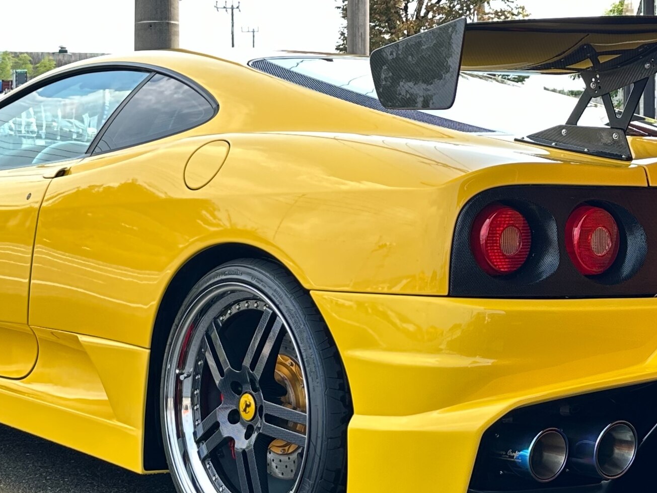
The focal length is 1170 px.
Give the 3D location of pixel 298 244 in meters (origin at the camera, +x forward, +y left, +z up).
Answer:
(2.59, 0.07, 0.00)

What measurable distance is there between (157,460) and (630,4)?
3856cm

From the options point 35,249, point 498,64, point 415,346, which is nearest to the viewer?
point 415,346

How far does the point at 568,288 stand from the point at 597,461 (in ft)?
1.14

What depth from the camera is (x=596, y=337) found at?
234 centimetres

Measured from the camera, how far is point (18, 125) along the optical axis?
12.9 feet

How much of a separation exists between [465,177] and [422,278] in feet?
0.73

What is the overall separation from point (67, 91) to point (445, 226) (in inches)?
71.2

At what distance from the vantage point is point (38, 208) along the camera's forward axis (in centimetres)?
340

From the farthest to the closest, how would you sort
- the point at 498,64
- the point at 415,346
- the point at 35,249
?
the point at 35,249 → the point at 498,64 → the point at 415,346

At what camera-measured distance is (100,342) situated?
3.14 meters

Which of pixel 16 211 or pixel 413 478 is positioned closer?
pixel 413 478

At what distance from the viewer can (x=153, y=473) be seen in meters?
3.41

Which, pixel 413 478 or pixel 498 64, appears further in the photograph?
pixel 498 64

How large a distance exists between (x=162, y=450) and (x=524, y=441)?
1.11 meters

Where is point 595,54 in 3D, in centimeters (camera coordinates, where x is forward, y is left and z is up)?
(272, -63, 45)

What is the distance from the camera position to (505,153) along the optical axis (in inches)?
97.3

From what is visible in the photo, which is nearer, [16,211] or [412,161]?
[412,161]

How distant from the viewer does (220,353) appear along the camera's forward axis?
2.88 metres

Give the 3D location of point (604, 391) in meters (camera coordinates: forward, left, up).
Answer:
(2.32, -0.55, -0.29)

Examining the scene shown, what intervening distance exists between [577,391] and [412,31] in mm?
20838

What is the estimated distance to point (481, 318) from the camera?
2.30 m

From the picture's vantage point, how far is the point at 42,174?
3.49 m
